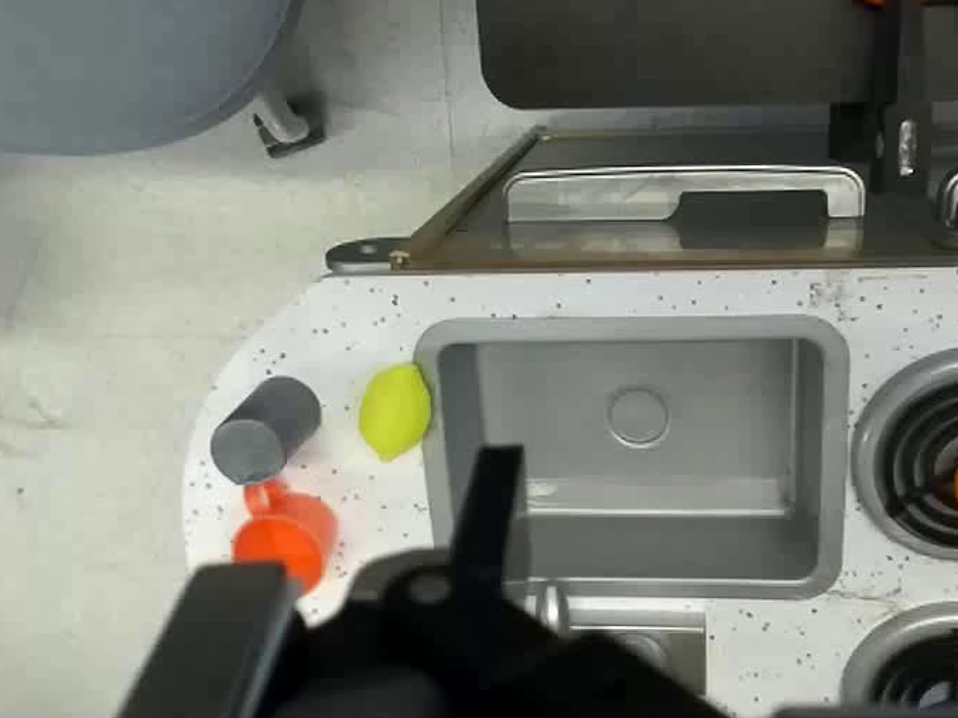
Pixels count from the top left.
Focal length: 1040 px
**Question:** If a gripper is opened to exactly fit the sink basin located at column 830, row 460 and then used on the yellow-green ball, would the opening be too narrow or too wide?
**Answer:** Too wide.

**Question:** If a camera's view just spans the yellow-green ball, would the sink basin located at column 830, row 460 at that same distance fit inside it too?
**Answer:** No.

